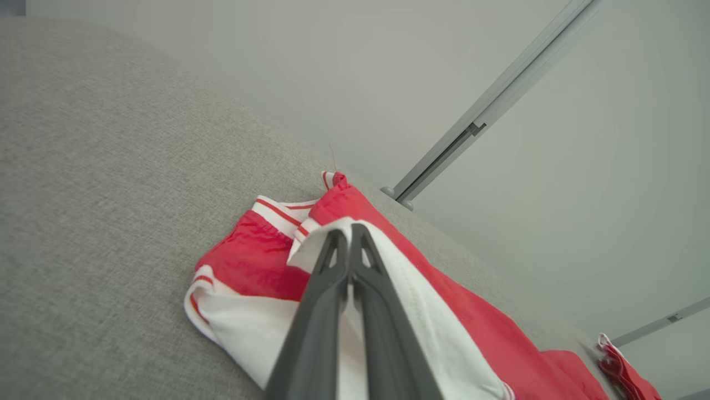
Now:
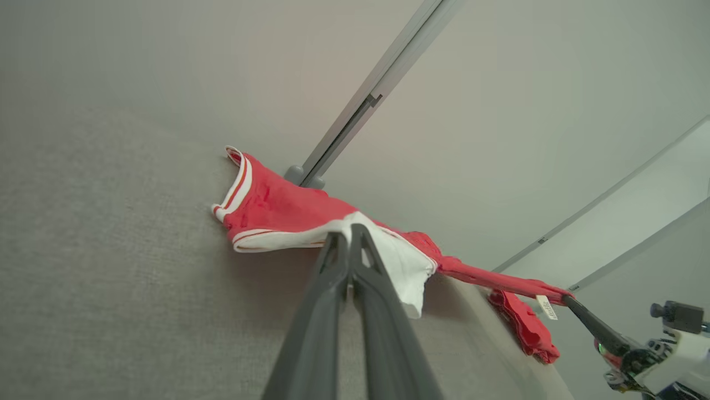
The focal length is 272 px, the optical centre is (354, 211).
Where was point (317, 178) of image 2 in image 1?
[407, 201]
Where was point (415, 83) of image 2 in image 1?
[522, 115]
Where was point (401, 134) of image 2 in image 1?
[501, 167]
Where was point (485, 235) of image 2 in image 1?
[593, 297]
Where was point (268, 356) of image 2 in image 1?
hidden
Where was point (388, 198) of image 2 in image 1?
[478, 233]
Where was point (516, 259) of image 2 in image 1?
[633, 337]
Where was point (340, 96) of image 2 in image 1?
[442, 125]
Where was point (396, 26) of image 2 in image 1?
[507, 60]
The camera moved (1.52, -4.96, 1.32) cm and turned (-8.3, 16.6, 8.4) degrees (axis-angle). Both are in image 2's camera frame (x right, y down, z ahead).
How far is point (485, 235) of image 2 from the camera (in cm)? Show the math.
Same point in image 1: (593, 297)
Lens distortion: too large to triangulate
Depth ≈ 110.3 cm
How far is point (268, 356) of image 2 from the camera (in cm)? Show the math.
Same point in image 1: hidden, so can't triangulate
Depth ≈ 18.6 cm
